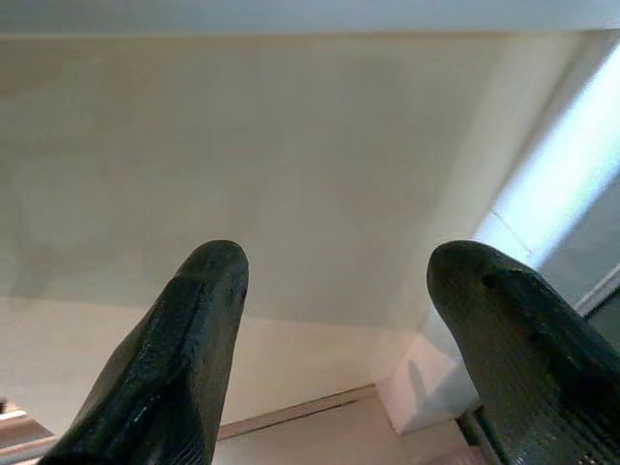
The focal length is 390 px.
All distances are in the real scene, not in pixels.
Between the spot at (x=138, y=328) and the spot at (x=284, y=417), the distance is 31.2 inches.
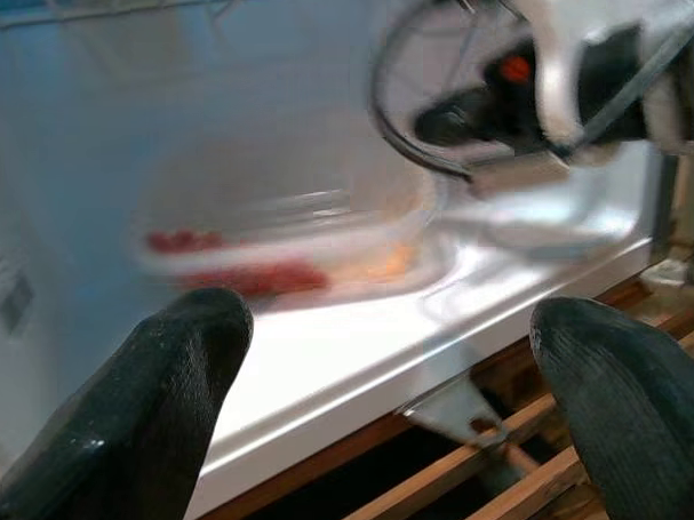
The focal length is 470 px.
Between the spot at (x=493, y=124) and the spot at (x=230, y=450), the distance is 8.0 inches.
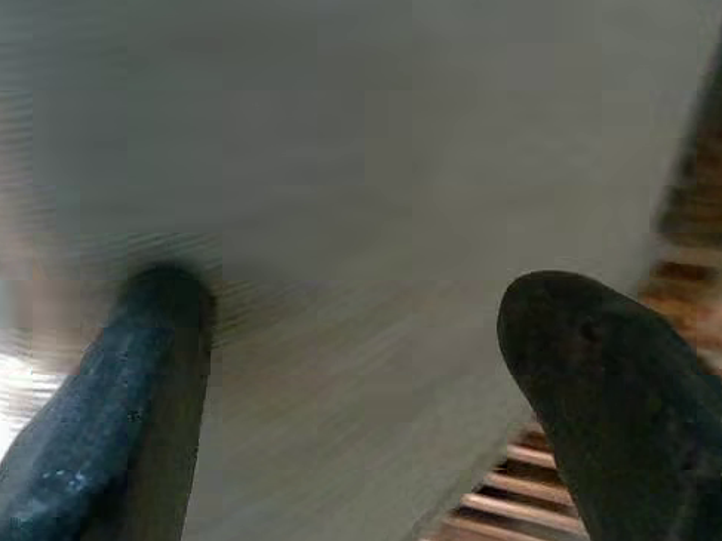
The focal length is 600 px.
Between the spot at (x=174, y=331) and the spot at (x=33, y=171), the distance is 1.2 inches.
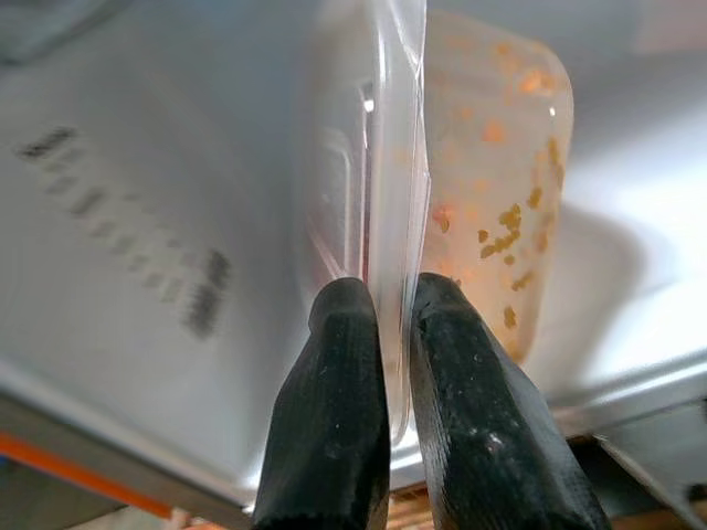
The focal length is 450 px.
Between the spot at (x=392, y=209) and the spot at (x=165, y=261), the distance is 6.8 inches.
